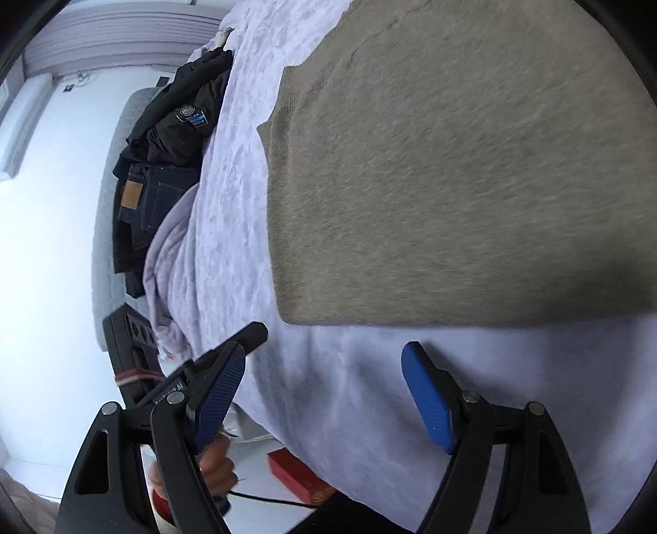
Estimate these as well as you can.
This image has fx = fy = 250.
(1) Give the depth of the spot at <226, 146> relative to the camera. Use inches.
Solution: 16.8 in.
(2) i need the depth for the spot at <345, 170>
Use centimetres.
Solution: 16.2 cm.
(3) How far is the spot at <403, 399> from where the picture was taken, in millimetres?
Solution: 133 mm.
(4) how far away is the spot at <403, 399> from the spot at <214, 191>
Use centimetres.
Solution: 53.2 cm.
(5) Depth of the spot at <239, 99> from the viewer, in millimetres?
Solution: 367 mm.
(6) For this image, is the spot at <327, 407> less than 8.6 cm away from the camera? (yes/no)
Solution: No.
